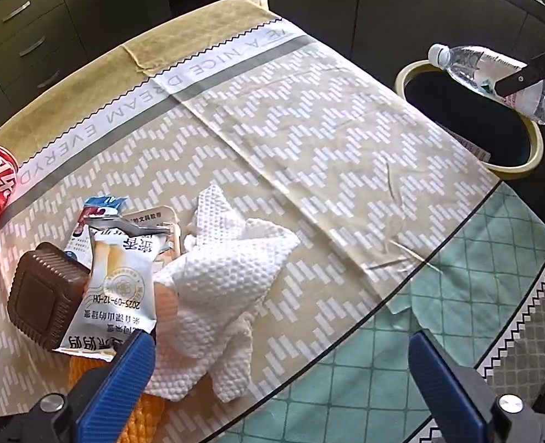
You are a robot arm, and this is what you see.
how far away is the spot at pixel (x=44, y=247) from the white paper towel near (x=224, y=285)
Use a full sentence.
Measured point to point, the white paper towel near (x=224, y=285) and the spot at pixel (x=44, y=247) are 14 centimeters apart.

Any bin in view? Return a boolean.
true

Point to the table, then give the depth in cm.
(x=312, y=115), 31 centimeters

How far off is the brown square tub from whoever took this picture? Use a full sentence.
Relative to the camera, the brown square tub sits at a depth of 18 centimeters.

